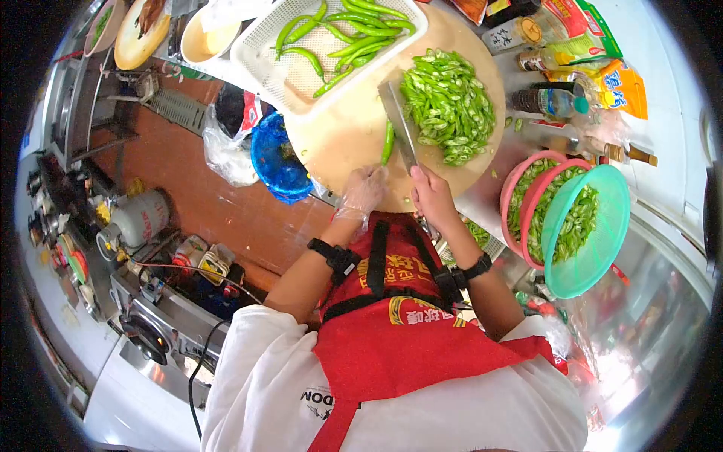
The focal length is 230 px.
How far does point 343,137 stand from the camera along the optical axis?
435 mm

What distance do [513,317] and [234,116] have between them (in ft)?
3.98

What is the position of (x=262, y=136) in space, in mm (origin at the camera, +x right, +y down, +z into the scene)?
(-477, -379, 921)

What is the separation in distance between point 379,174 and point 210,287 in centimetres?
149.2

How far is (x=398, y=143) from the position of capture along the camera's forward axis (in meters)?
0.44

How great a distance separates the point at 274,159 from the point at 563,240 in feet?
3.58

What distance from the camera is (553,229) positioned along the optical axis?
29.7 cm

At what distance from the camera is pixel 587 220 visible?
0.34 meters

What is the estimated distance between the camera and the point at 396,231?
58.3 centimetres

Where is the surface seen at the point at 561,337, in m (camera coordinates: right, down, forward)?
(0.678, 0.410, 0.522)

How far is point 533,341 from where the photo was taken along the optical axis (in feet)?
0.72

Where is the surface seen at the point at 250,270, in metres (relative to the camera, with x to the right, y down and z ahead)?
(-0.871, 0.369, 1.537)

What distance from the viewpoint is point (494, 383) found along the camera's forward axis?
0.18 m

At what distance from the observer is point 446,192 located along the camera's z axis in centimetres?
37.4

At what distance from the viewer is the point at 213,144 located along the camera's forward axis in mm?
964

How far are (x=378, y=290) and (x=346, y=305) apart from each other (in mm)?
63

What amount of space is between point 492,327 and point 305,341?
29.3cm
